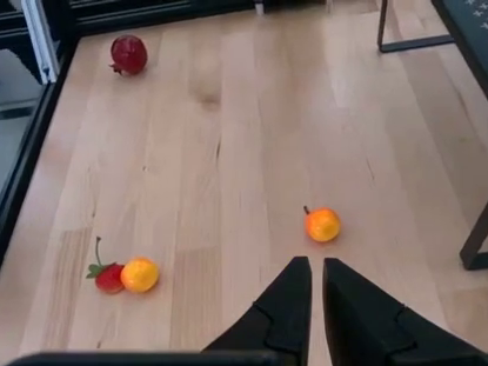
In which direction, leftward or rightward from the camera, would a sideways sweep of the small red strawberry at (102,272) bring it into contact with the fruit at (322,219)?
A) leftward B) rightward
B
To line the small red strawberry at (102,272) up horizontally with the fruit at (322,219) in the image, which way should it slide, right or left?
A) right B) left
A
